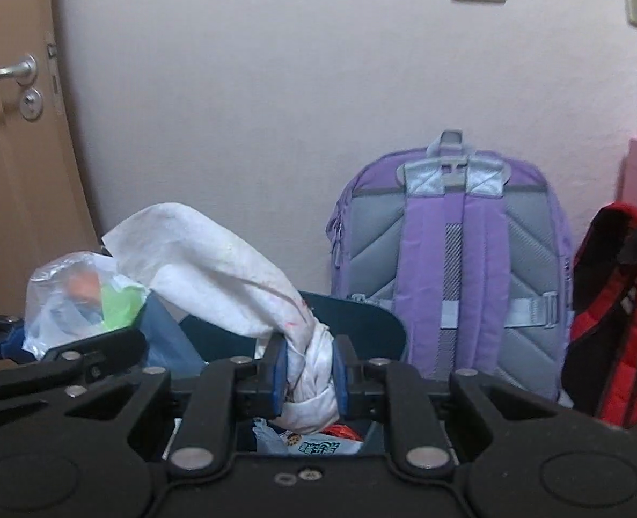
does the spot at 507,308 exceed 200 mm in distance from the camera yes
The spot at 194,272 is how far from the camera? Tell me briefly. In camera coordinates, the spot at 194,272 has a depth of 15.1 cm.
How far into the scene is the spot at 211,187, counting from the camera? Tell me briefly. The spot at 211,187 lies at roughly 65.7 cm from the camera.
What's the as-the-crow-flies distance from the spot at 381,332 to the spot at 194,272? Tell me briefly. The spot at 381,332 and the spot at 194,272 sit about 26.4 cm from each other.
